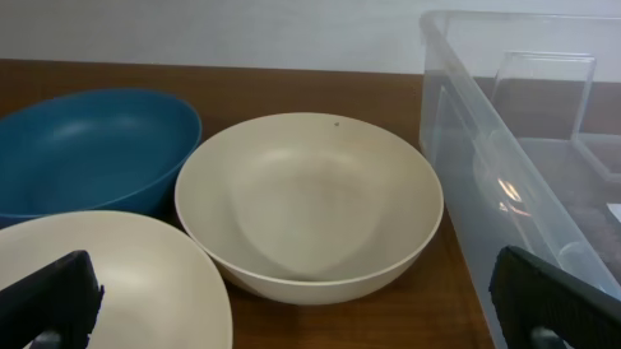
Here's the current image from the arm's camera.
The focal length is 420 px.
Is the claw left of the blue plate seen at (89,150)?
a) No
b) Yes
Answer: a)
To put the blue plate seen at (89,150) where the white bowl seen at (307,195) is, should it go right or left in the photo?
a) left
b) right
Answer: b)
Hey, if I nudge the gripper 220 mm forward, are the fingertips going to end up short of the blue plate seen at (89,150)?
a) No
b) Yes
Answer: b)
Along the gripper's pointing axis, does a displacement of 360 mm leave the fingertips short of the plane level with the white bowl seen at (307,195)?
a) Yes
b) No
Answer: b)
